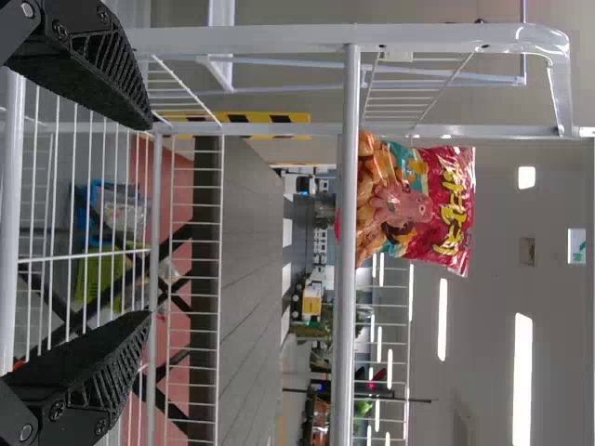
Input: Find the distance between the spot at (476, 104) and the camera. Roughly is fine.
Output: About 1.5 m.
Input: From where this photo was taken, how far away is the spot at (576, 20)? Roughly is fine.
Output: That's 1.4 m.
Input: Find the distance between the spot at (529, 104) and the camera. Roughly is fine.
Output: 1.4 m or so.
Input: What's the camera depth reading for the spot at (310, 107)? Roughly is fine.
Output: That's 1.5 m.
